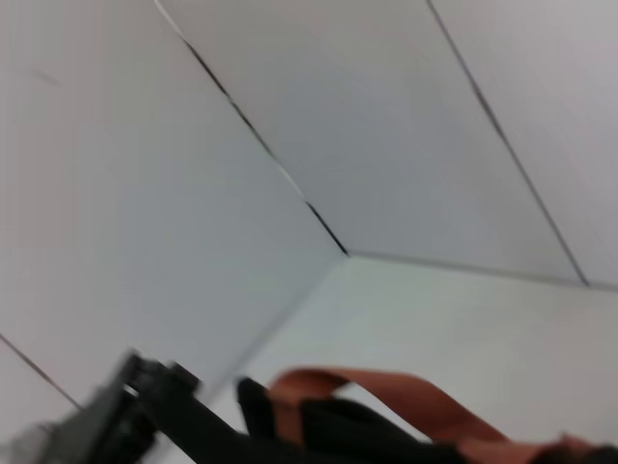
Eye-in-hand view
which farther the point at (x=507, y=334) vs the point at (x=503, y=51):
the point at (x=507, y=334)
greater camera distance (the point at (x=227, y=148), the point at (x=32, y=306)):
the point at (x=227, y=148)
range to the point at (x=54, y=217):
742 mm
point-to-point distance the point at (x=507, y=334)–the point at (x=32, y=306):
564 mm
the point at (x=389, y=246) camera range:
825 mm
true distance the point at (x=503, y=51) to the point at (x=45, y=71):
553 mm
